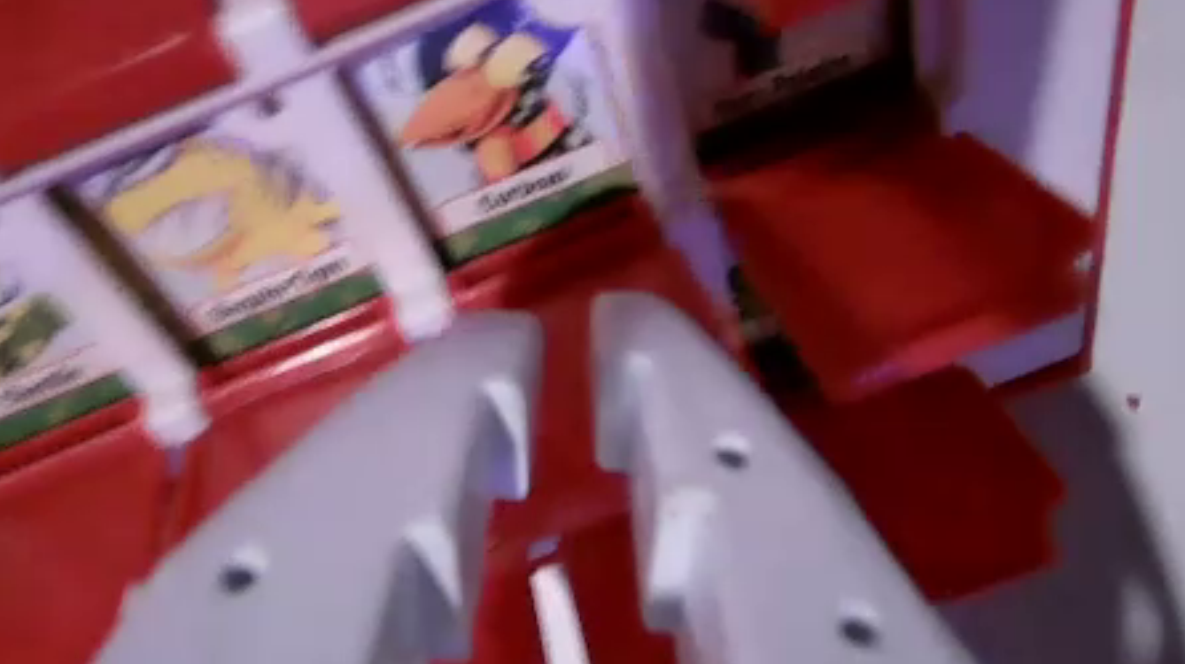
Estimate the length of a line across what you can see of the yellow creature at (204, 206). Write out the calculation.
True span ≈ 2.0 cm
Endpoints: (144, 176), (311, 259)
Span in pixels = sqrt((311 - 144)^2 + (259 - 176)^2) = 186 px
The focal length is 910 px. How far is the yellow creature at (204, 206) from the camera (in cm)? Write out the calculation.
Distance = focal length * true span / span in pixels = 910 * 2.0 / 186 = 9.8 cm
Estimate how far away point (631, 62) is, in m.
0.093
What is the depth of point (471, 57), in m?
0.095
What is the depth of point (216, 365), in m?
0.112
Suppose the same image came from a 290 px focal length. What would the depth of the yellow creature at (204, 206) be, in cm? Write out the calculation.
Distance = focal length * true span / span in pixels = 290 * 2.0 / 186 = 3.1 cm
